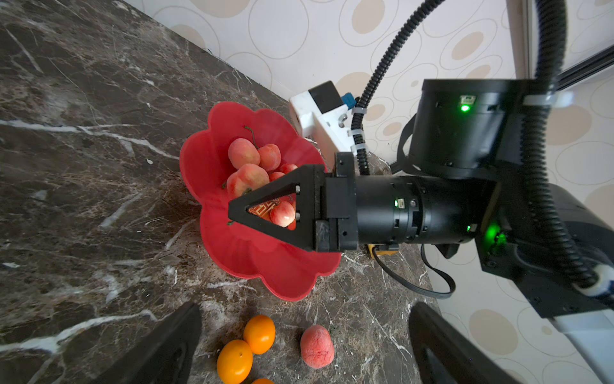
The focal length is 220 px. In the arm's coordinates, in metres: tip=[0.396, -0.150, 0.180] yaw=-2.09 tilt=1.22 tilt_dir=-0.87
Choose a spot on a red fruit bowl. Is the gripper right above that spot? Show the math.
Red fruit bowl: pixel (244, 251)
Going straight down, the gripper lands at: (178, 334)
Gap right in the picture ≈ 0.044 m
Gap up in the picture ≈ 0.082 m
Picture right, in the arm's axes = (cos(yaw), sin(yaw)) = (cos(-2.09), sin(-2.09)) = (-0.496, -0.868)
Picture up, in the arm's axes = (-sin(yaw), cos(yaw)) = (0.868, -0.496)
Move = gap right × picture right + gap up × picture up = 0.044 × (-0.496, -0.868) + 0.082 × (0.868, -0.496) = (0.049, -0.079) m
New position = tip + move = (0.396, -0.150) + (0.049, -0.079) = (0.445, -0.229) m
Length of the move = √(0.049² + (-0.079)²) = 0.093 m
Lined up (within 0.02 m)? 0.093 ≥ 0.02, so no
